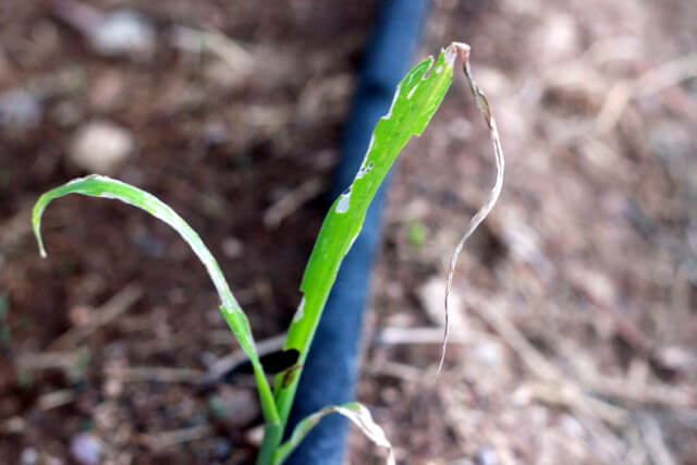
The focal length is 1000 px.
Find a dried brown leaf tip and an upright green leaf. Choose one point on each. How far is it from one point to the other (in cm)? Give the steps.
Dried brown leaf tip: at (500, 167), depth ≈ 22.1 cm
Upright green leaf: at (356, 204), depth ≈ 23.5 cm
Gap in the image plane ≈ 3.3 cm
Depth gap = 23.5 − 22.1 = 1.4 cm
Straight-line distance = √(gap in the image plane² + depth gap²) = √(3.3² + 1.4²) = 3.6 cm
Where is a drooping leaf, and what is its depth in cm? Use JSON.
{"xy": [188, 235], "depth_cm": 23.7}
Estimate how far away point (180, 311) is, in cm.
35.1
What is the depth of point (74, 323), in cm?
34.9
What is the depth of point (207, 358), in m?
0.335
